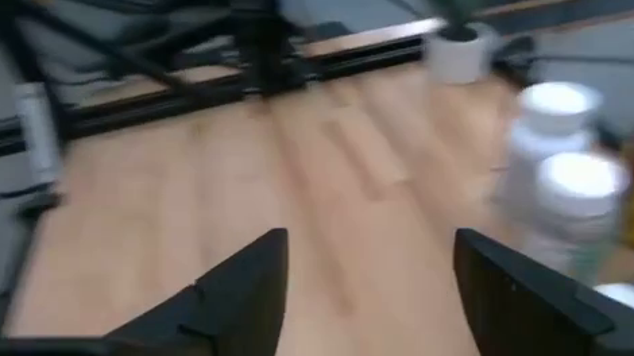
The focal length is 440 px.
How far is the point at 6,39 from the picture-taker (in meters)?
0.623

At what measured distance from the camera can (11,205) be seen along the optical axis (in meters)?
0.627

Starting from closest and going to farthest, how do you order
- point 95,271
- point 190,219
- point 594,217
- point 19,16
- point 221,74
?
point 594,217 < point 95,271 < point 190,219 < point 19,16 < point 221,74

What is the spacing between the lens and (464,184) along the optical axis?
534mm

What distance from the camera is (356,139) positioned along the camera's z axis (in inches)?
25.01

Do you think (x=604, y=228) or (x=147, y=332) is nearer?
(x=147, y=332)

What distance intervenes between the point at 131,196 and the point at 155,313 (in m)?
0.578

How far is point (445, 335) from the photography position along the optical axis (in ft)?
1.259

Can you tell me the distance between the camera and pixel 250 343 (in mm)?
74

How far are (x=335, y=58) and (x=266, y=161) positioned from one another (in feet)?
0.994

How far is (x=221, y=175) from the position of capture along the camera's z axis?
1.994 ft

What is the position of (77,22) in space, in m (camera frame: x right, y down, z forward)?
(-0.530, -0.346, 0.981)

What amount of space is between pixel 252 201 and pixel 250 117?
21.0 cm

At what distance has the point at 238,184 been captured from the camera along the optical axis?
0.590 metres

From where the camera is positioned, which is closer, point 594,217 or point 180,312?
point 180,312

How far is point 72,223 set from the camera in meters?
0.568

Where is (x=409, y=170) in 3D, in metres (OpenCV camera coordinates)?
(0.121, -0.010, 0.566)

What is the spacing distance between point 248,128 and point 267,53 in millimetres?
144

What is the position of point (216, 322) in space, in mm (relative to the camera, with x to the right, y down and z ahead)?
(-14, 20, 62)

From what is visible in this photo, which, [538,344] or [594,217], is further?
[594,217]

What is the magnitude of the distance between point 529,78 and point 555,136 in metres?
0.395

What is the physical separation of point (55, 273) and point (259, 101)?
0.402 meters

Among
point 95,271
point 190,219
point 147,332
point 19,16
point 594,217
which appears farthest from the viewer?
point 19,16
